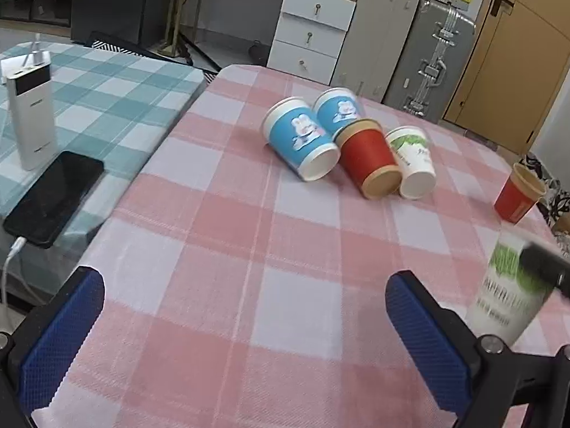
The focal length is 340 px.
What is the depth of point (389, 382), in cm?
22.1
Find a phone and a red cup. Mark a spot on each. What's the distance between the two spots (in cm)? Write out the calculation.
Phone: at (55, 195), depth ~ 40.8 cm
Red cup: at (367, 155), depth ~ 39.9 cm
Difference across the image ~ 41.1 cm
Depth difference = 40.8 - 39.9 = 0.9 cm
Total distance = sqrt(difference across the image**2 + depth difference**2) = sqrt(41.1**2 + 0.9**2) = 41.1 cm
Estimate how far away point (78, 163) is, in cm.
46.6
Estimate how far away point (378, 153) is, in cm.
39.5
